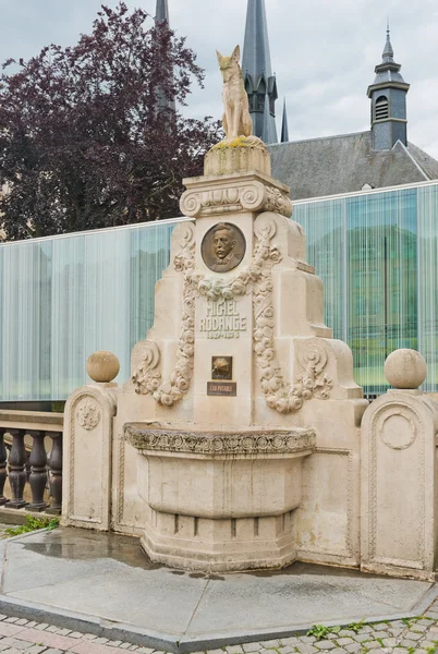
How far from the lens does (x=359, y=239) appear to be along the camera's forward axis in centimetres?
1211

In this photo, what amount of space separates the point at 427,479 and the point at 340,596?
119 cm

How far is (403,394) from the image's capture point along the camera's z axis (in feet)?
18.4

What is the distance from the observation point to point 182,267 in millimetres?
6898

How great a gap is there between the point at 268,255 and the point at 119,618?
347 cm

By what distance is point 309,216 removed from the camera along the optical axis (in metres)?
12.5

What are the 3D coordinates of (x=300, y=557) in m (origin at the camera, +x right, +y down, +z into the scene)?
(0.74, 2.09, 6.04)

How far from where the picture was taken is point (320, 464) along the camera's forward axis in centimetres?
601

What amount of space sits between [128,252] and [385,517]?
9585 mm

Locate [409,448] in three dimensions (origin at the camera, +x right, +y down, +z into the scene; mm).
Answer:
(1579, 1009, 5539)

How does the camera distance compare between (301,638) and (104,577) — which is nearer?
(301,638)

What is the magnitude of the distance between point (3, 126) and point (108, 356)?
1824cm

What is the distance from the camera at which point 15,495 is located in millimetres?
7797

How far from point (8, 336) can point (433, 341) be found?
939 cm

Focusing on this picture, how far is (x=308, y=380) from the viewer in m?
6.09

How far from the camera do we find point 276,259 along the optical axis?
6.41m

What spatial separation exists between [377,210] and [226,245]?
6.10m

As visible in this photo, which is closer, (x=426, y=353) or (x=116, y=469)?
(x=116, y=469)

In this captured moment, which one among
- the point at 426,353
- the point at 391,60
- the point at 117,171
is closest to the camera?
the point at 426,353

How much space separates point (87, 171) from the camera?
72.2ft

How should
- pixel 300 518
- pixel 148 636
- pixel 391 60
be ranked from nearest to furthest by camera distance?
1. pixel 148 636
2. pixel 300 518
3. pixel 391 60

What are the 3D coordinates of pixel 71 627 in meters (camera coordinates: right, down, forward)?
(-1.00, 2.04, 4.54)

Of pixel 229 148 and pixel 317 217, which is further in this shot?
pixel 317 217
